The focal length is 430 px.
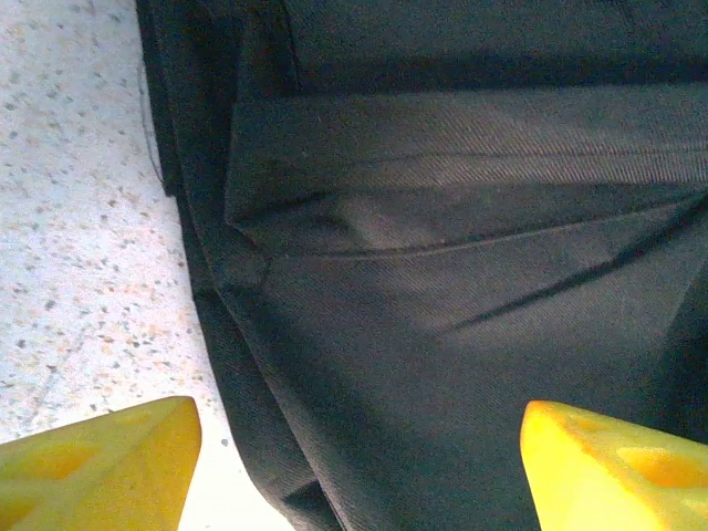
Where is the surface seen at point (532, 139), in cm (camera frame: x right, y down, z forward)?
(6.5, -4.6, 15.6)

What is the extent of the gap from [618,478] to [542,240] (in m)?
0.15

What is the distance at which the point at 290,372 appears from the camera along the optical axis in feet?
0.64

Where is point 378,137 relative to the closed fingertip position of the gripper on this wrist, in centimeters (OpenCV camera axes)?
(0.8, -8.1, 6.5)

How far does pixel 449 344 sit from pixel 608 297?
82 millimetres

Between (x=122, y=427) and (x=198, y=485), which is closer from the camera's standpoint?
(x=122, y=427)

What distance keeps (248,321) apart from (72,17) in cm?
14.7

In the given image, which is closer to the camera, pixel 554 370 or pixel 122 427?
pixel 122 427

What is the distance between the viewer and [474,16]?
7.54 inches

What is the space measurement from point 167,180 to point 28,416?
0.374 feet

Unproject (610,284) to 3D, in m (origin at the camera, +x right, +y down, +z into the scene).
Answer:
(0.124, 0.010, 0.207)

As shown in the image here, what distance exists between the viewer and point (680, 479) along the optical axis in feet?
0.22

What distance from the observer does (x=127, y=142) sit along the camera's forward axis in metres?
0.18

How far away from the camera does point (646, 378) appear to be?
0.729ft

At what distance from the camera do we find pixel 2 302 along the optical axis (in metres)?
0.17

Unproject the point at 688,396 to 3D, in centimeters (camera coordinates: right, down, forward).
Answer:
(18.0, 7.1, 22.9)

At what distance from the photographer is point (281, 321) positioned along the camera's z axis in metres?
0.19

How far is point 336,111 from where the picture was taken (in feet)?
0.51

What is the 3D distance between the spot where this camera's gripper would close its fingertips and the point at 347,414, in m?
0.12

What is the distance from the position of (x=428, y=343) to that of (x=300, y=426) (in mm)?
71

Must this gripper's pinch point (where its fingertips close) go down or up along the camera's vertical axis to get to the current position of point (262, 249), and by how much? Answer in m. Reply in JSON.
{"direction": "up", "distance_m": 0.041}

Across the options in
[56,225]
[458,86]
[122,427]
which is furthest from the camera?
[458,86]

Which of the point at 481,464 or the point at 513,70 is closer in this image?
the point at 513,70

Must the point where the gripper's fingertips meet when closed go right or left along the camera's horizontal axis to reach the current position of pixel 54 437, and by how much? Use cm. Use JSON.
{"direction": "left", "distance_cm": 5.2}

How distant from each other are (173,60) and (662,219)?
23.3 centimetres

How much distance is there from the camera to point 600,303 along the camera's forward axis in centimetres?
20.9

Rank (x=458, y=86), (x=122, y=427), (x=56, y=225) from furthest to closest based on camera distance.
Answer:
(x=458, y=86) → (x=56, y=225) → (x=122, y=427)
